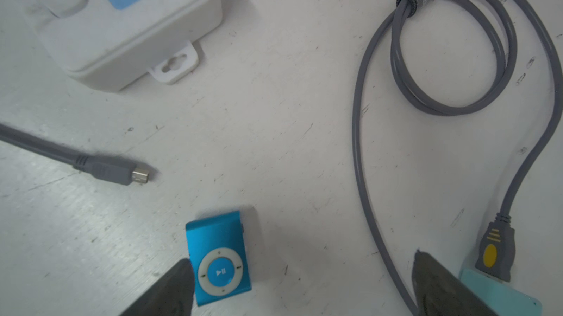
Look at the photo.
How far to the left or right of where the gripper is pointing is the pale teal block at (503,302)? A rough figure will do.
Right 13 cm.

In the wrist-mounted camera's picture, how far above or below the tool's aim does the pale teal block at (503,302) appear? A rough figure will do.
Down 6 cm.

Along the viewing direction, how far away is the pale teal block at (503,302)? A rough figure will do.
Approximately 15 cm.

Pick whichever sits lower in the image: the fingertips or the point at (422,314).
The point at (422,314).

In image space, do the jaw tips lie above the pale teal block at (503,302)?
Yes.

